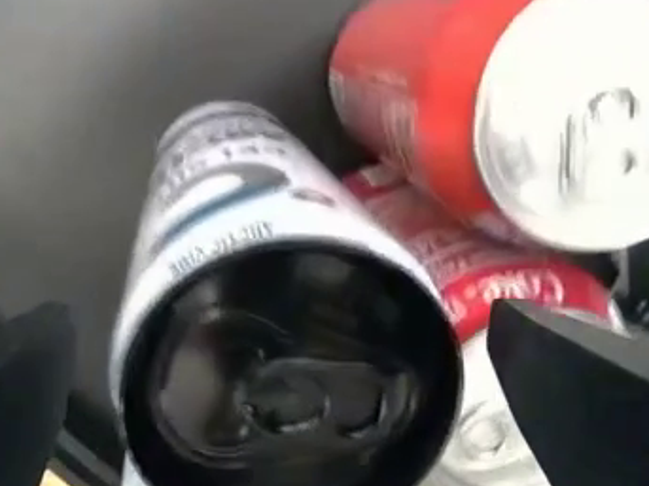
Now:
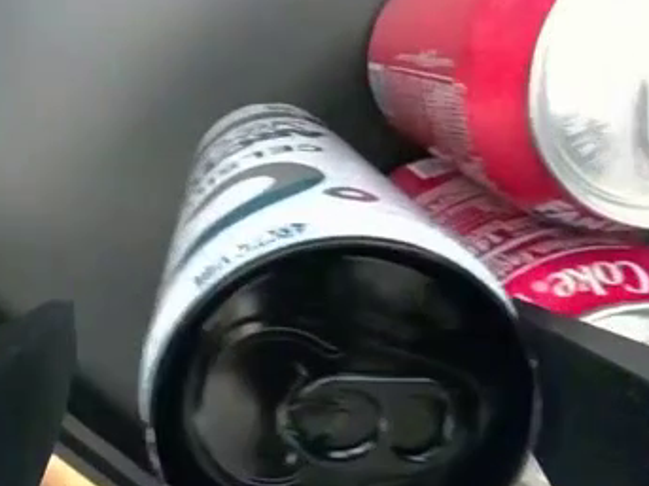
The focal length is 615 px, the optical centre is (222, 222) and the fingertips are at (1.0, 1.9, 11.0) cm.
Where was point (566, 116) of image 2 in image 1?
[504, 140]
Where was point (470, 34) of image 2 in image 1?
[424, 59]
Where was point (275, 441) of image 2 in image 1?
[231, 415]
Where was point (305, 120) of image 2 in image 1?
[268, 121]
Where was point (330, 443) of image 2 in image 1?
[279, 418]
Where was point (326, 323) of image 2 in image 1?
[283, 312]
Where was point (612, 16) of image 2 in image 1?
[548, 54]
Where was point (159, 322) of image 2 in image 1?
[132, 304]
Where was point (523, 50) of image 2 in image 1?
[470, 79]
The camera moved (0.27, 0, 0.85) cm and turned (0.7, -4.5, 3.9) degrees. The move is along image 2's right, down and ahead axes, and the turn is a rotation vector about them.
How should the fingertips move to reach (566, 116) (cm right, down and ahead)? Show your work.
In image 1: (504, 140)
Lens distortion: small
With the camera's turn undone = (504, 140) rotated by (-0.7, 4.5, -3.9) degrees = (558, 123)
Parallax in x = 558 - 566 = -8 px, too small to triangulate
Depth: about 10.9 cm
Right of the camera = (x - centre x) * depth / focal length = (566 - 222) * 10.9 / 615 = 6.1 cm
Down from the camera = (y - centre y) * depth / focal length = (116 - 222) * 10.9 / 615 = -1.9 cm
Offset = (right, down, depth) - fingertips = (6.1, -1.9, 10.9) - (1.0, 1.9, 11.0) = (5.1, -3.8, -0.1) cm
Would the fingertips close on that exact spot? no
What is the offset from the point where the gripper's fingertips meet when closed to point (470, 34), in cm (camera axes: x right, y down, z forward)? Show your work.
In image 1: (424, 59)
Lens distortion: small
With the camera's turn undone = (424, 59) rotated by (-0.7, 4.5, -3.9) degrees = (466, 47)
Parallax in y = 47 - 34 = 13 px
Pixels from centre = 47 - 222 = -175 px
Depth = (focal length * move down - pixels from centre * move ahead) / parallax = (615 * 0 - (-175) * 0.85) / 13 = (0 - (-148.75)) / 13 = 148.75 / 13 = 11.4 cm
Right of the camera = (x - centre x) * depth / focal length = (470 - 222) * 11.4 / 615 = 4.6 cm
Down from the camera = (y - centre y) * depth / focal length = (34 - 222) * 11.4 / 615 = -3.5 cm
Offset = (right, down, depth) - fingertips = (4.6, -3.5, 11.4) - (1.0, 1.9, 11.0) = (3.6, -5.4, 0.4) cm
Would the fingertips close on that exact spot? no
